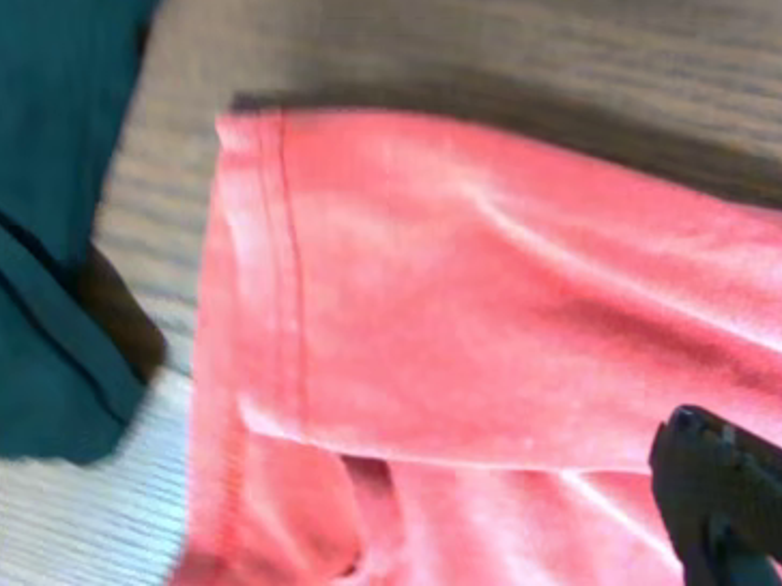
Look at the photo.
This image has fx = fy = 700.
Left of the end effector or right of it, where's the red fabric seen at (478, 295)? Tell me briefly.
Right!
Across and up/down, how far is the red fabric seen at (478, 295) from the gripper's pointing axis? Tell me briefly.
Move 4.4cm to the right and 3.7cm down.
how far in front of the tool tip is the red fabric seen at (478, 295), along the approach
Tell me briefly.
9.3cm ahead.
